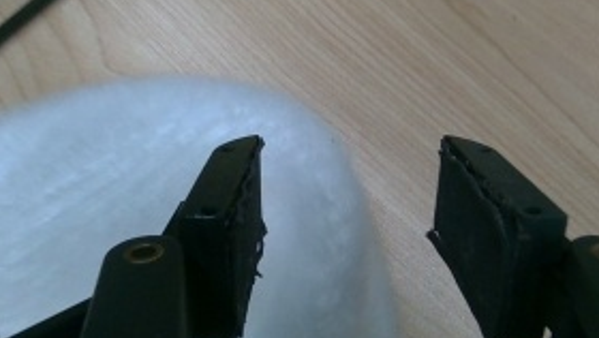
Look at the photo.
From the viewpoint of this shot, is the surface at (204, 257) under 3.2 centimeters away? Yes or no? no
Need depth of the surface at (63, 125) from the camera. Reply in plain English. Looks like 16.1 centimeters.
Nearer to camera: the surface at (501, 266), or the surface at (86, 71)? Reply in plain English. That would be the surface at (501, 266).
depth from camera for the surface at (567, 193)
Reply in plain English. Roughly 16.1 centimeters from the viewpoint.
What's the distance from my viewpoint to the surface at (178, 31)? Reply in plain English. About 16.9 centimeters from the camera.
